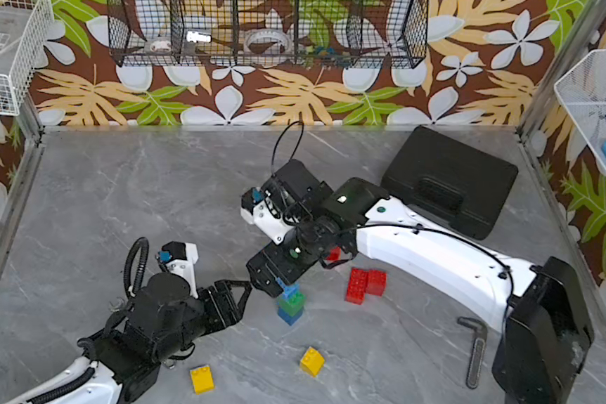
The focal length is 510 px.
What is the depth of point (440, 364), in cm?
88.5
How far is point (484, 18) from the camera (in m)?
1.037
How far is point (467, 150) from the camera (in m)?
1.130
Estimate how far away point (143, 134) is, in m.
1.228
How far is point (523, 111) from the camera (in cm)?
124.2
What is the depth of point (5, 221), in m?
1.118
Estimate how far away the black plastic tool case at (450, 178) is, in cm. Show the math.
Opposite edges: (397, 152), (502, 204)
Physical size: about 23.4 cm
Size in pixels = sqrt((502 - 397)^2 + (204 - 152)^2) = 117 px
Distance = focal length * physical size / size in pixels = 510 * 23.4 / 117 = 102.0 cm
